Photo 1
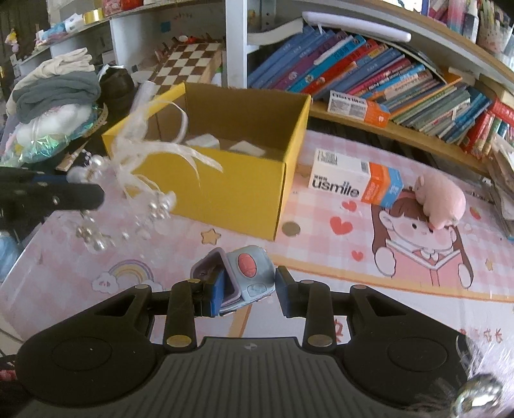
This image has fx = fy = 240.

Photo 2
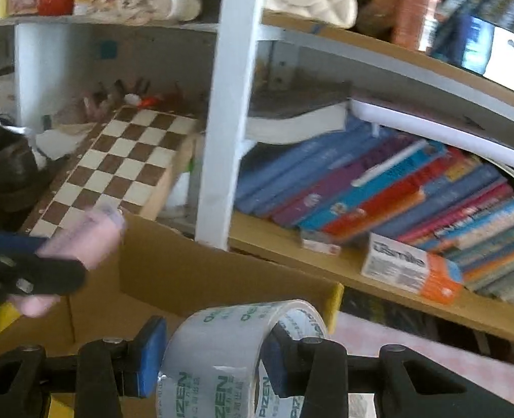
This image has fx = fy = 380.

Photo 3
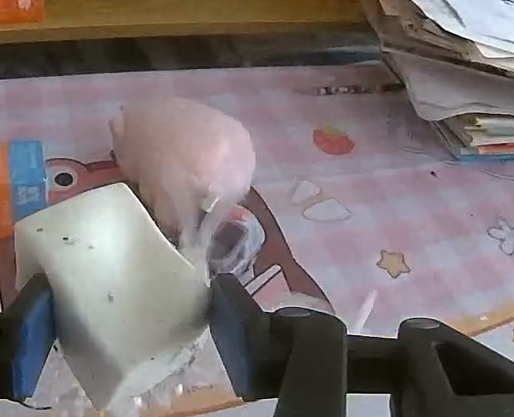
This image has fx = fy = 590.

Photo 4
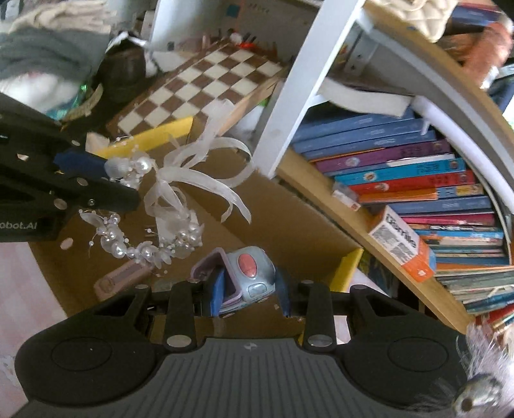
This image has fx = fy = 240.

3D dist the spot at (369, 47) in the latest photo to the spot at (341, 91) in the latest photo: 10.4 inches
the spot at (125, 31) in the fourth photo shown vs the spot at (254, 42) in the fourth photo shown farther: the spot at (254, 42) in the fourth photo shown
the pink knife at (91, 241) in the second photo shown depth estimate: 7.2 inches
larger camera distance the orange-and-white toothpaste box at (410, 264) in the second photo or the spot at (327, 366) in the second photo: the orange-and-white toothpaste box at (410, 264) in the second photo
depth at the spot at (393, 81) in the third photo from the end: 23.4 inches
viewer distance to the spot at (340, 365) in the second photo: 3.3 inches
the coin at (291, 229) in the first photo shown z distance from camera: 12.6 inches
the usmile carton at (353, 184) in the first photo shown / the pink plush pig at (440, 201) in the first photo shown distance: 6.1 inches
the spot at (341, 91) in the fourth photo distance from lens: 11.3 inches
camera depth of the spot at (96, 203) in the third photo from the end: 17.4 inches
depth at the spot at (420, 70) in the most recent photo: 10.3 inches
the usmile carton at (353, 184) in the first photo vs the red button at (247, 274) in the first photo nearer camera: the red button
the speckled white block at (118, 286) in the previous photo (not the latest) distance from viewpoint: 5.1 inches
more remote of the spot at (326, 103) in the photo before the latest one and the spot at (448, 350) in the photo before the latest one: the spot at (326, 103) in the photo before the latest one
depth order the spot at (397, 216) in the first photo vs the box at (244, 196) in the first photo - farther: the spot at (397, 216) in the first photo
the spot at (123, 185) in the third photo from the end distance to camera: 18.1 inches
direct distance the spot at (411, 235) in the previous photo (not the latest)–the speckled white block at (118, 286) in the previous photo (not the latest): 14.1 inches
